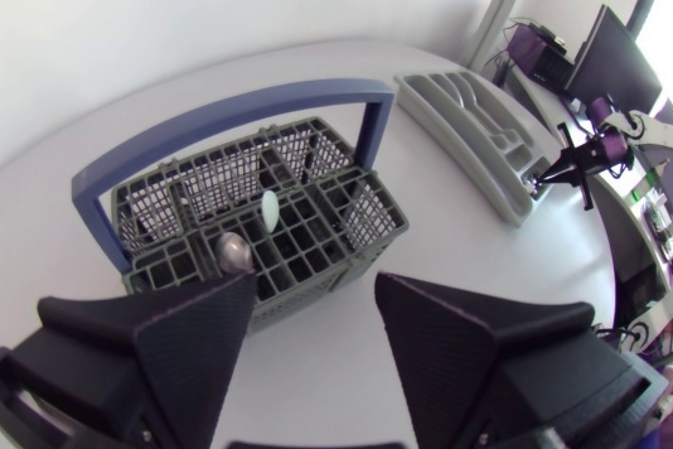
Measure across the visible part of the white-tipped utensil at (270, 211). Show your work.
Real span: about 2.9 cm
Endpoints: (270, 191), (270, 232)
Span in the image = 232 - 191 = 41 px
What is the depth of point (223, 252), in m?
0.174
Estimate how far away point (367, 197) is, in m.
0.236
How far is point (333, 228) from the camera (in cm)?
21.9
